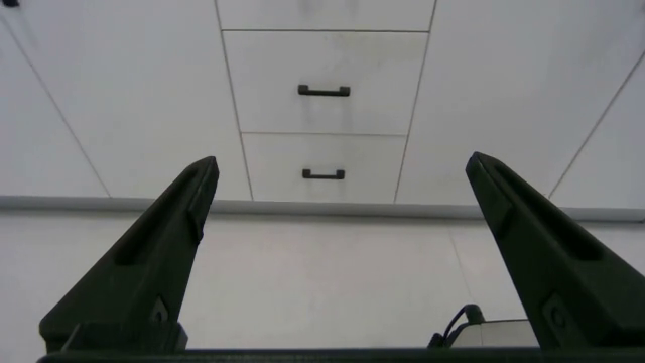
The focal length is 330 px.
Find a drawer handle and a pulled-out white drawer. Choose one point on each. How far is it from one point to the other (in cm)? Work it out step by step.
Drawer handle: pixel (303, 89), depth ≈ 64.2 cm
Pulled-out white drawer: pixel (245, 14), depth ≈ 57.1 cm
Difference in the image plane ≈ 14.8 cm
Depth difference = 64.2 - 57.1 = 7.1 cm
Straight-line distance = √(difference in the image plane² + depth difference²) = √(14.8² + 7.1²) = 16.4 cm
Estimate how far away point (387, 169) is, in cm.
78.3
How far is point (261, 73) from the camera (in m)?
0.636
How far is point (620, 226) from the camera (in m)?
0.955
